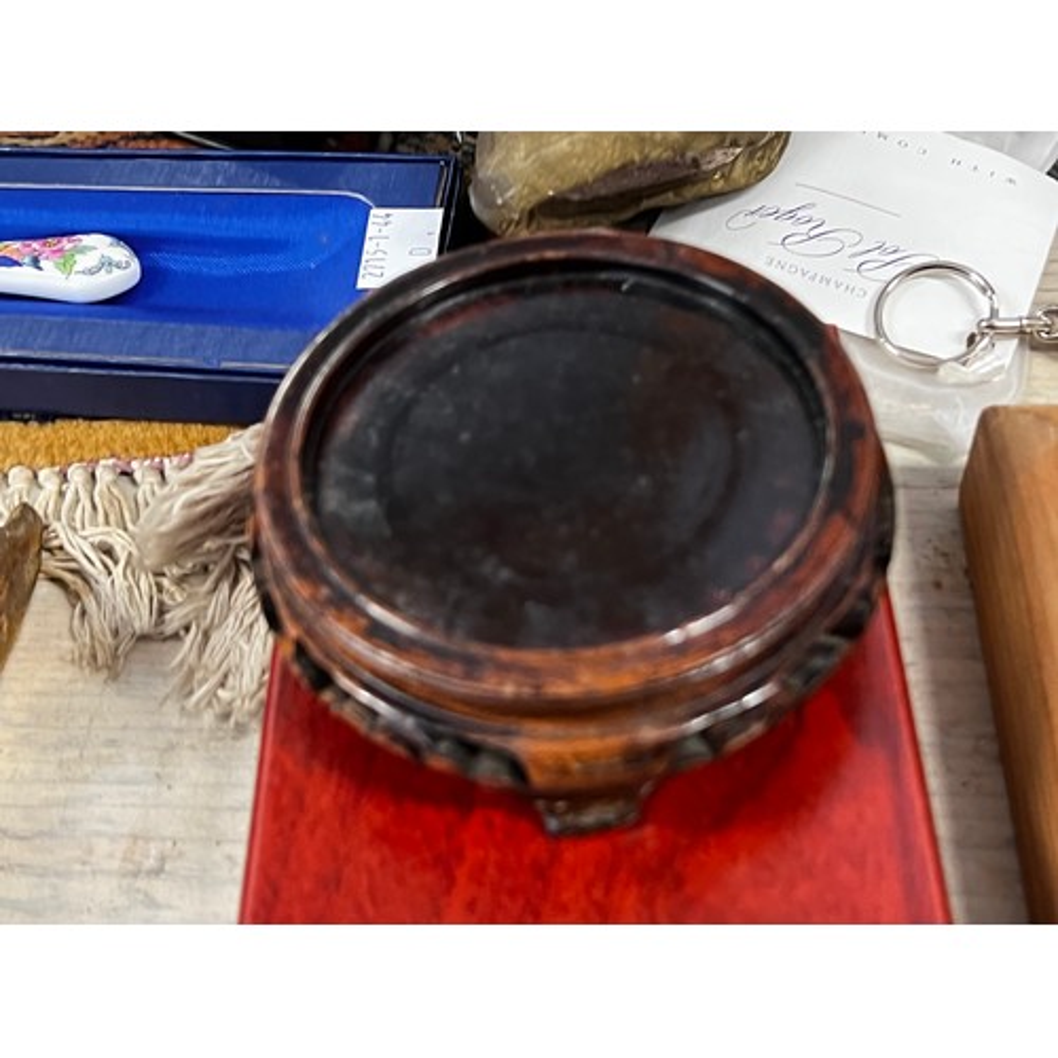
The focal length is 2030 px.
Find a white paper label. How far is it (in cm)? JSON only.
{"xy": [398, 244], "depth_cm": 49.4}
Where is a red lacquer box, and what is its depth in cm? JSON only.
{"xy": [661, 868], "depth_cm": 37.7}
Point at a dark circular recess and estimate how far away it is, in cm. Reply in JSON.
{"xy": [566, 460], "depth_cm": 35.4}
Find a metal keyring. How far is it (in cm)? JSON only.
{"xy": [974, 335], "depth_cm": 47.0}
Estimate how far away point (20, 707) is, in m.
0.448
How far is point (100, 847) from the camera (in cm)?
42.7
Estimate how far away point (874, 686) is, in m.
0.388
